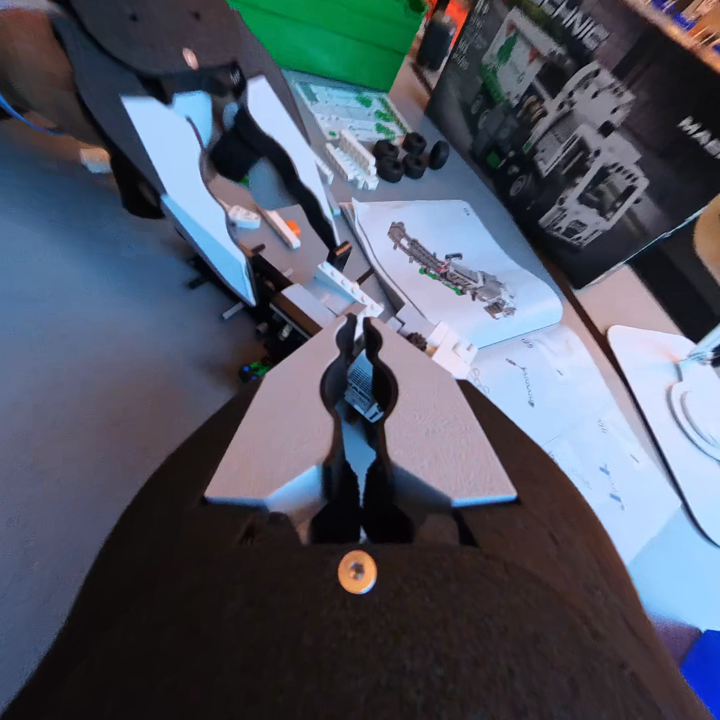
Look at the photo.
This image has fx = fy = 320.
> For this photo, is the point at <479, 357> or the point at <148, 53> closer to the camera?
(a) the point at <479, 357>
(b) the point at <148, 53>
b
> For this photo, is the point at <499, 321> or the point at <44, 421> closer to the camera?
(a) the point at <499, 321>
(b) the point at <44, 421>
b
> For this photo, is the point at <514, 441> or the point at <346, 467> closer to the camera?
(a) the point at <514, 441>
(b) the point at <346, 467>
a
